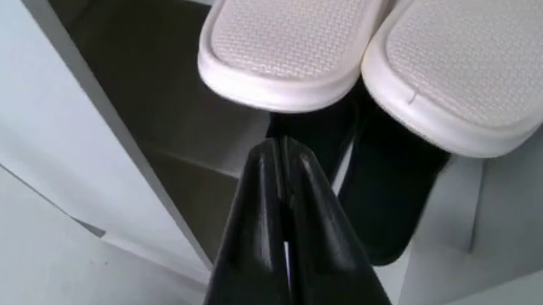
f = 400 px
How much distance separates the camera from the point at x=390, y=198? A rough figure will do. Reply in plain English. In camera coordinates, the point at x=390, y=198 has a depth of 40cm.
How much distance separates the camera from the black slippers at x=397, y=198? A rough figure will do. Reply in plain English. In camera coordinates, the black slippers at x=397, y=198 has a depth of 40cm.
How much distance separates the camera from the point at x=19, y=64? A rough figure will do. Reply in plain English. In camera coordinates, the point at x=19, y=64 has a depth of 24cm.
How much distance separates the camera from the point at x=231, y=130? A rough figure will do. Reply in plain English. In camera coordinates, the point at x=231, y=130 has a depth of 45cm.
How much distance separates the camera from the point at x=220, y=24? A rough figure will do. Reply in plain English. In camera coordinates, the point at x=220, y=24 has a depth of 18cm.
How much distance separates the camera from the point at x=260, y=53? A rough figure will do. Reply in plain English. In camera coordinates, the point at x=260, y=53 has a depth of 17cm.
